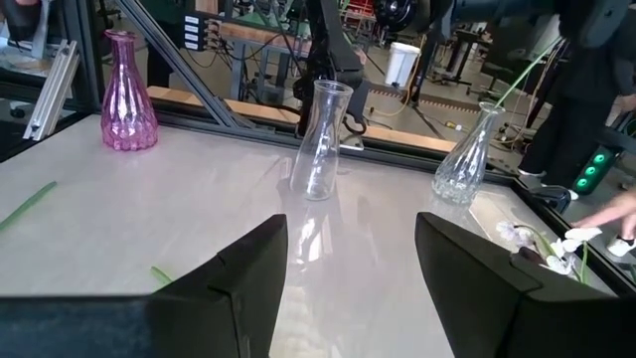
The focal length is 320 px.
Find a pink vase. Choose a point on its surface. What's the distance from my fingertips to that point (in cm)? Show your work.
Where the fingertips would meet: at (347, 231), depth ≈ 10.9 cm
Pink vase: at (129, 119), depth ≈ 42.3 cm
Forward = object depth − fingertip depth = 42.3 − 10.9 = 31.4 cm
Right of the fingertips ≈ -25.6 cm
Down from the fingertips ≈ -9.3 cm
Total distance = √(forward² + right² + down²) = √(31.4² + (-25.6)² + (-9.3)²) = 41.6 cm
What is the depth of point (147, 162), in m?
0.422
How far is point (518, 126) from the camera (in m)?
3.751
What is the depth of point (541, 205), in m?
0.501
